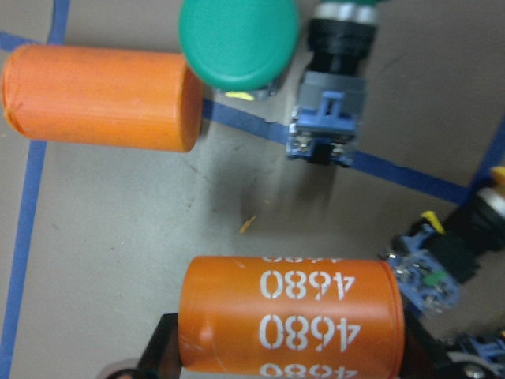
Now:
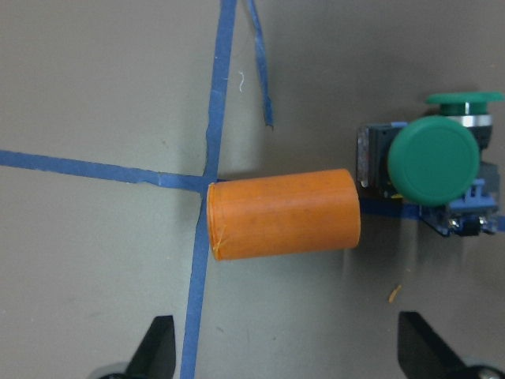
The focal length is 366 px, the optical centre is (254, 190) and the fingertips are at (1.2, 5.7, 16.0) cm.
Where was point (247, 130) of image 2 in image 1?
out of view
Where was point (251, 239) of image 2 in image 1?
[49, 112]
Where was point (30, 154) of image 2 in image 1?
out of view
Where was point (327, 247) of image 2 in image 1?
[147, 144]
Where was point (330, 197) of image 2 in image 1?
[148, 77]
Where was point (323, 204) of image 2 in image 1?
[138, 84]
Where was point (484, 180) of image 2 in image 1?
[344, 94]
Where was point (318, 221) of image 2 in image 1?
[128, 103]
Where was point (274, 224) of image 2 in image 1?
[76, 98]
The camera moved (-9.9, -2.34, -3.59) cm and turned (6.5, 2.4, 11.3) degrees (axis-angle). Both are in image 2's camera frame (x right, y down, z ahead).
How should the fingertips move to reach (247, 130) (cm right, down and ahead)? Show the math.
Same point in image 1: out of view, so can't triangulate
Depth ≈ 23.0 cm
Right of the camera = (x − centre x) × depth ÷ focal length = (247 − 254) × 23.0 ÷ 366 = -0.4 cm
Down from the camera = (y − centre y) × depth ÷ focal length = (130 − 190) × 23.0 ÷ 366 = -3.8 cm
From the fingertips = (right, down, depth) − fingertips = (-0.4, -3.8, 23.0) − (1.2, 5.7, 16.0) = (-1.6, -9.5, 7.0) cm
Would the fingertips close on that exact spot? no
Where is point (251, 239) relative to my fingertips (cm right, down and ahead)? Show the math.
Same point in image 1: (49, 112)
Lens distortion: small
Corrected for the turn = (49, 112) rotated by (-6.5, -2.4, -11.3) degrees = (23, 196)
Disparity in x = 23 − 251 = -228 px
Pixels from centre = 23 − 254 = -231 px
Depth = (focal length × move right − pixels from centre × move ahead) ÷ disparity = (366 × (-9.9) − (-231) × (-3.59)) ÷ (-228) = (-3623.4 − 829.29) ÷ (-228) = -4452.69 ÷ (-228) = 19.5 cm
Right of the camera = (x − centre x) × depth ÷ focal length = (251 − 254) × 19.5 ÷ 366 = -0.2 cm
Down from the camera = (y − centre y) × depth ÷ focal length = (239 − 190) × 19.5 ÷ 366 = 2.6 cm
From the fingertips = (right, down, depth) − fingertips = (-0.2, 2.6, 19.5) − (1.2, 5.7, 16.0) = (-1.4, -3.1, 3.5) cm
Would the fingertips close on that exact spot? no
